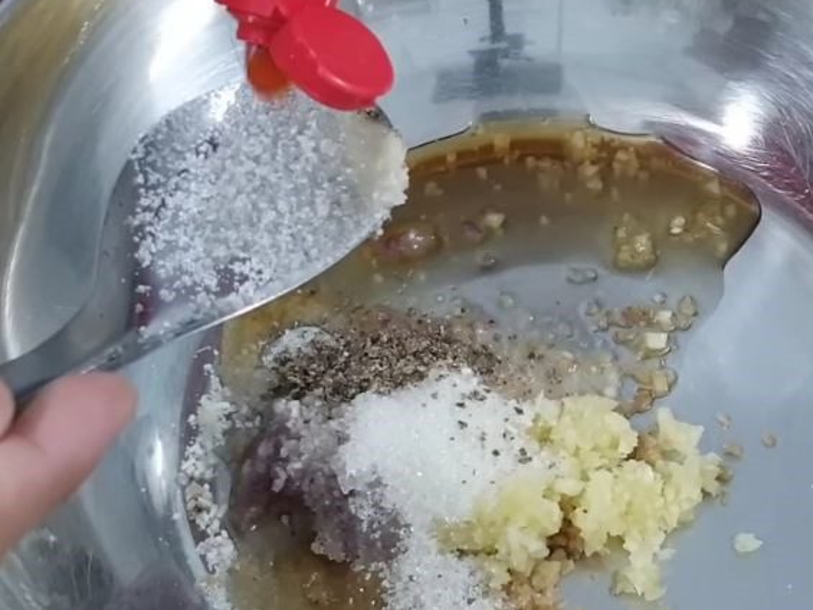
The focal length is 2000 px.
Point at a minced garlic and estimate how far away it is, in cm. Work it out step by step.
Location: (595, 494)
Endpoints: (448, 537), (715, 456)
Size in the image = sqrt((715 - 448)**2 + (537 - 456)**2) = 279 px
True size ~ 6.5 cm
Distance = focal length * true size / size in the image = 2000 * 6.5 / 279 = 46.6 cm
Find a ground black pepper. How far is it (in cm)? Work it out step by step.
Location: (376, 357)
Endpoints: (272, 374), (485, 346)
Size in the image = sqrt((485 - 272)**2 + (374 - 346)**2) = 215 px
True size ~ 5.2 cm
Distance = focal length * true size / size in the image = 2000 * 5.2 / 215 = 48.4 cm
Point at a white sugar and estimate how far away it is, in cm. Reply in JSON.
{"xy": [429, 494], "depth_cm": 46.2}
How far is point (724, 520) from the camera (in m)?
0.477
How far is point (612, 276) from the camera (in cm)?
51.1
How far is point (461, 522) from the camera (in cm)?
46.1
